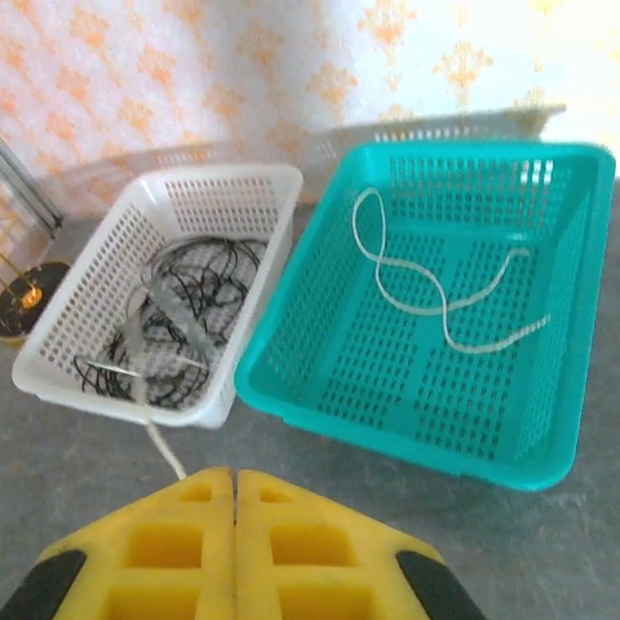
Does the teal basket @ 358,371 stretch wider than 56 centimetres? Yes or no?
No.
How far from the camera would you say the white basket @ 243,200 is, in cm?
I'd say 67.0 centimetres.
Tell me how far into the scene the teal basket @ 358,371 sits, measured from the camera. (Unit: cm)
53.0 centimetres from the camera.
